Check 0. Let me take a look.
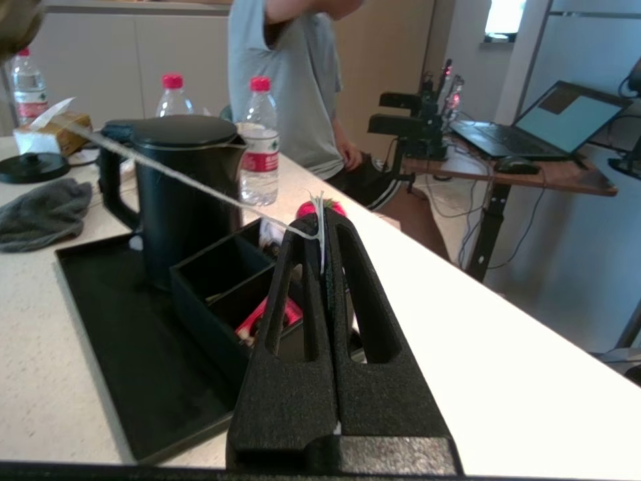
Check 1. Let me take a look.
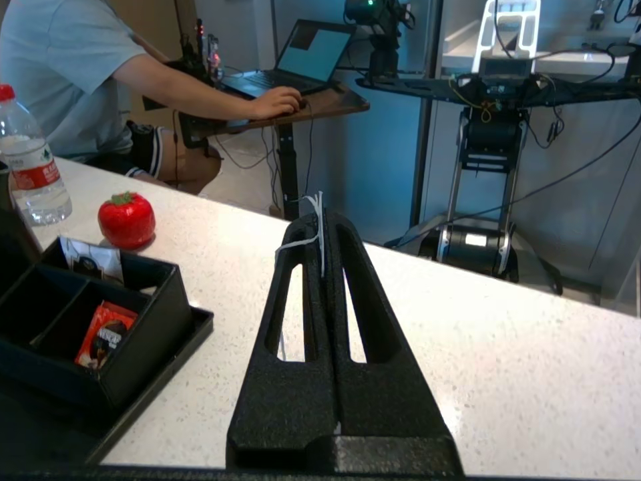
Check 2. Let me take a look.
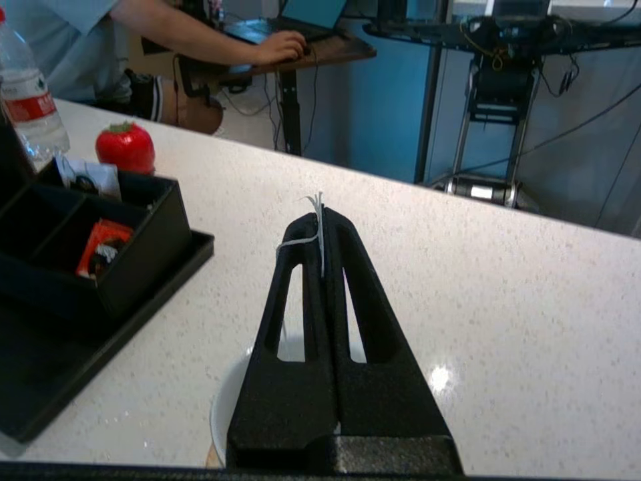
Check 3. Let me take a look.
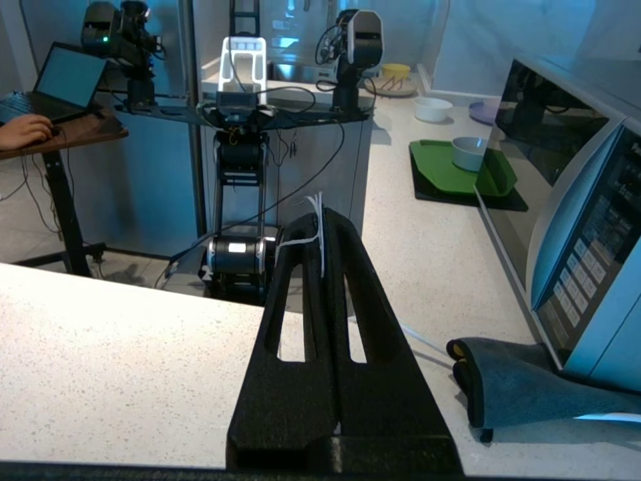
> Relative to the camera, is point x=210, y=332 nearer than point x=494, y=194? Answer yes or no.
yes
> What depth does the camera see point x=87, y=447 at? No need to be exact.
396mm
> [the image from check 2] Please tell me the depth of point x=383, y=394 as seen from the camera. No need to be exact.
76mm
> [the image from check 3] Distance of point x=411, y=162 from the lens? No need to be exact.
1035mm
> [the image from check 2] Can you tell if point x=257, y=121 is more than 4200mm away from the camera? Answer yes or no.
no
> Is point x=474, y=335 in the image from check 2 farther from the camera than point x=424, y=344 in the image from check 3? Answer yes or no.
no
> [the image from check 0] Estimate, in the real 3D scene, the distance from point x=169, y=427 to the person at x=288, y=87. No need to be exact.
909mm
